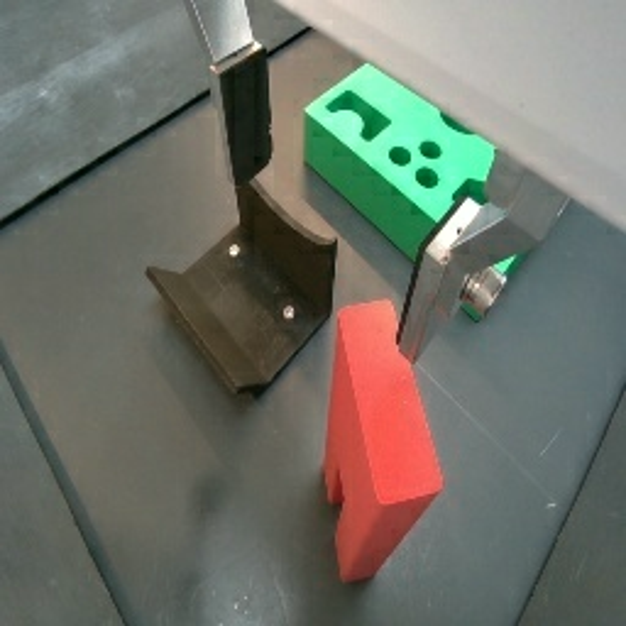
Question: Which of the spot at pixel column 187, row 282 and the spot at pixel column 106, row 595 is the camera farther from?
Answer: The spot at pixel column 187, row 282.

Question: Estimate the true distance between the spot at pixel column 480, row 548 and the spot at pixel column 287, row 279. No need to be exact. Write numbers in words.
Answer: Nine inches.

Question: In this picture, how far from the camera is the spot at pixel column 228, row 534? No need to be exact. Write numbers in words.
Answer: Ten inches.

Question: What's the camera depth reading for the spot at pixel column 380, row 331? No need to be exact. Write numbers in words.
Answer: Seven inches.

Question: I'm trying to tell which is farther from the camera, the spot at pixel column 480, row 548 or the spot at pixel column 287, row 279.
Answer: The spot at pixel column 287, row 279.

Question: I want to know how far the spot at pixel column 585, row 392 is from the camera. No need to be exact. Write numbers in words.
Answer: Twelve inches.

